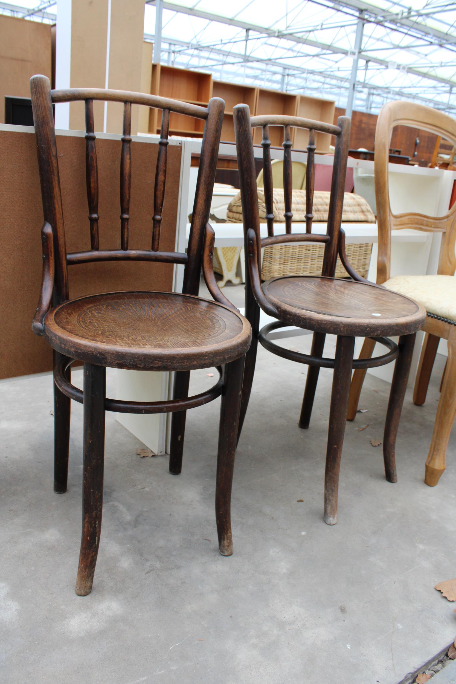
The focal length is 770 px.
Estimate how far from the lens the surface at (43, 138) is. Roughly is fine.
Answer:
5 feet
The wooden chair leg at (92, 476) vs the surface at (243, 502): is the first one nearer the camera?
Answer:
yes
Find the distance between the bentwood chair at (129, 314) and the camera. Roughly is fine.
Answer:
5 feet
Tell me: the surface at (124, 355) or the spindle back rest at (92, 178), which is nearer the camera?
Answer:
the surface at (124, 355)
